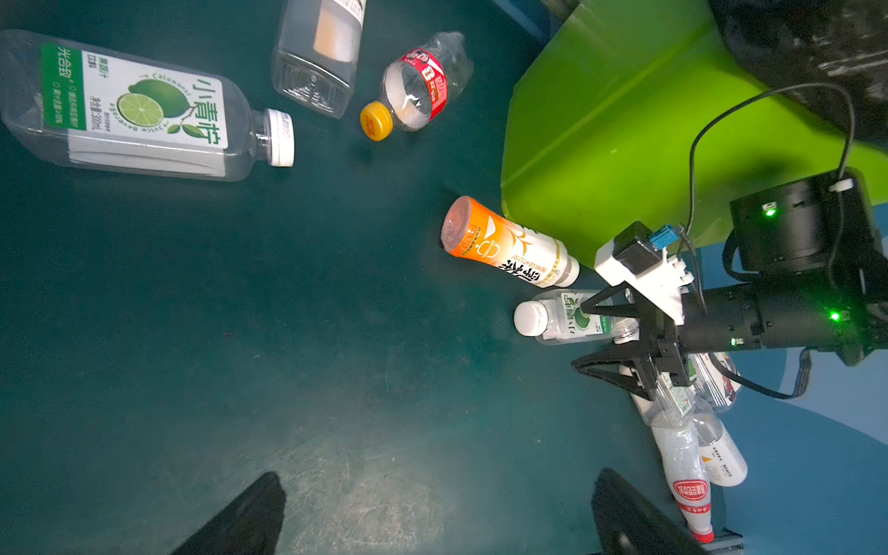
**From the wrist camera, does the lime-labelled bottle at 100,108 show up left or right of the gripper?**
Left for the lime-labelled bottle at 100,108.

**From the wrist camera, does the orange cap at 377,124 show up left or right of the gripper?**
Left for the orange cap at 377,124.

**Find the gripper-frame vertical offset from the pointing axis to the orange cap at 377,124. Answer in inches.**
You'd move 3.8 in up.

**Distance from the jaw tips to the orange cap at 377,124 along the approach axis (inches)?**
Looks like 10.9 in.

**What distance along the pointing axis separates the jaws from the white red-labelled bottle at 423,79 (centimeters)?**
30.1 cm from the fingertips.

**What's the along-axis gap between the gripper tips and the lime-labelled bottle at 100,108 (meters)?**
Close to 0.167 m.

